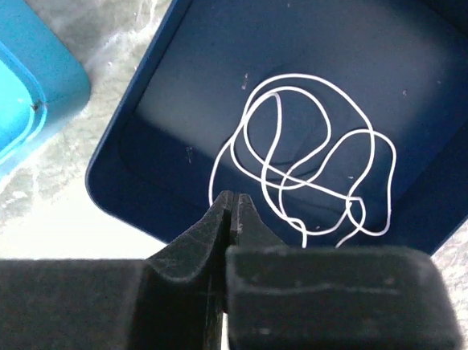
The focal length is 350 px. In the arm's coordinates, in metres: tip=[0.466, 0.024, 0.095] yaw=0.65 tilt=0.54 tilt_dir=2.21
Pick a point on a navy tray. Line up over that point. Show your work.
Navy tray: at (459, 87)
Where the gripper would land: (240, 143)
Offset right in the image: about 0.138 m
Offset up in the image: about 0.037 m
Image right, in the arm's axes = (cos(yaw), sin(yaw)) = (cos(0.65), sin(0.65)) = (0.796, 0.605)
Image up, in the arm's axes = (-sin(yaw), cos(yaw)) = (-0.605, 0.796)
Move = offset right * image right + offset up * image up = 0.138 * (0.796, 0.605) + 0.037 * (-0.605, 0.796) = (0.087, 0.113) m
Target = tip + move = (0.466, 0.024) + (0.087, 0.113) = (0.553, 0.137) m
Distance to move = sqrt(0.087^2 + 0.113^2) = 0.143 m
Lined up before the move (within 0.02 m)? 0.143 >= 0.02, so no
